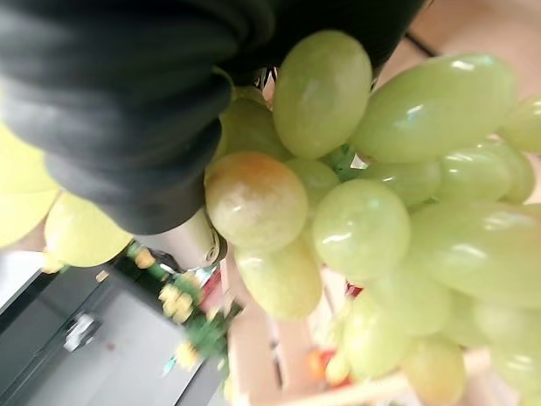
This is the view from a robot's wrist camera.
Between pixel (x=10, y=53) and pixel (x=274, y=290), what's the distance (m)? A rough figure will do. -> 0.08m.
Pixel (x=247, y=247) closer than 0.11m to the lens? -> Yep.
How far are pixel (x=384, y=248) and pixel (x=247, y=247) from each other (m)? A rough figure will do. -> 0.04m.
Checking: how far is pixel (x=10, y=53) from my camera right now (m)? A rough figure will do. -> 0.04m.
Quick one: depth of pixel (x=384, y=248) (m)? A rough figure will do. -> 0.07m.
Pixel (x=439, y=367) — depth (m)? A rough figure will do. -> 0.11m.
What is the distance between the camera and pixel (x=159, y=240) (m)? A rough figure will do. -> 0.08m.
